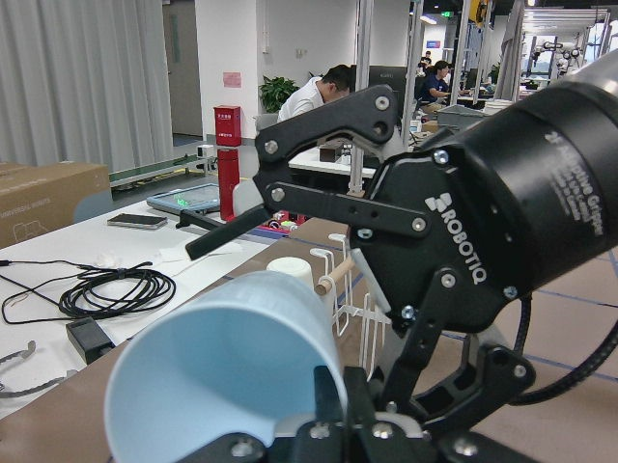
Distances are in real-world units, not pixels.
Could you work out the distance between point 558,297 and point 380,230? Answer in a sentence.
They're about 80.7 cm apart.

How much more depth does point 558,297 have than point 548,364? Tell me briefly.
18.8 cm, approximately.

I'm trying to tell which is farther from the camera, point 106,340 or point 380,230. Answer in a sentence.
Point 106,340 is the farther one.

I need to know if point 199,280 is closer than 47 cm to the camera. Answer yes or no.
No

Can you measure point 199,280 to point 98,441? Tell me briefly.
Straight line: 54.8 cm.

So how far away from us is point 98,441 in this picture? Tell me briefly.
Looks like 50.1 cm.

Say the depth of point 478,436. Answer in a sentence.
It's about 10.7 cm away.

